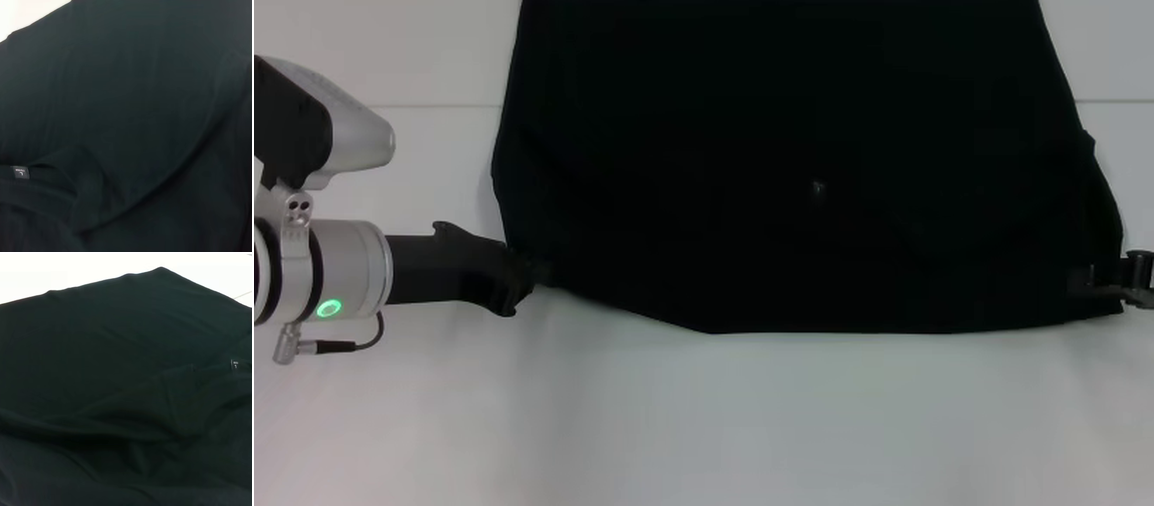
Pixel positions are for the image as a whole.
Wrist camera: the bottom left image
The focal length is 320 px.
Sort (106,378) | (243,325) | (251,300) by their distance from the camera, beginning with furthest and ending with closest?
1. (251,300)
2. (243,325)
3. (106,378)

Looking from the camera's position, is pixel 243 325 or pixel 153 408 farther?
pixel 243 325

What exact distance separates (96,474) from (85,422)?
54 millimetres

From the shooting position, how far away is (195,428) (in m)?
0.32

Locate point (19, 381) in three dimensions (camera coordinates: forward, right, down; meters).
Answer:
(0.340, -0.114, 0.002)

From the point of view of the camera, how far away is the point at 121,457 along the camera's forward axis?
0.924ft

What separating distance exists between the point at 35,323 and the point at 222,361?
10.08 inches

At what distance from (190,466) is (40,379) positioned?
0.18 meters

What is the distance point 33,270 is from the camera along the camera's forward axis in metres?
0.60

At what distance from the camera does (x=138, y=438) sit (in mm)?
295

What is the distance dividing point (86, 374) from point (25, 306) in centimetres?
18.3

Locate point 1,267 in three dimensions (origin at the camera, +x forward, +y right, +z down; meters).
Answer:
(0.593, -0.231, -0.210)

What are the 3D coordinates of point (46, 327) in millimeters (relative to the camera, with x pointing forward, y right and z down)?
(435, -108, -71)

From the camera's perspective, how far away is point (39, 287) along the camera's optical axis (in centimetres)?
54.1

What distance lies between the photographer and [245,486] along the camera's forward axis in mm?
271

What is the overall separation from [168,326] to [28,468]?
0.31 meters

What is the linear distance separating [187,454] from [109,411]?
8.5cm

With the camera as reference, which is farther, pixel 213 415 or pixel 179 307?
pixel 179 307

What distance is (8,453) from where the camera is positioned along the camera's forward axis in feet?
0.85

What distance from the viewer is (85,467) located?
0.866 ft

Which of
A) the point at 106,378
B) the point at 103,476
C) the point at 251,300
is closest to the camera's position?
the point at 103,476

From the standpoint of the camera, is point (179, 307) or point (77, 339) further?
point (179, 307)

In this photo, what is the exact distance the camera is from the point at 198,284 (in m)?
0.62
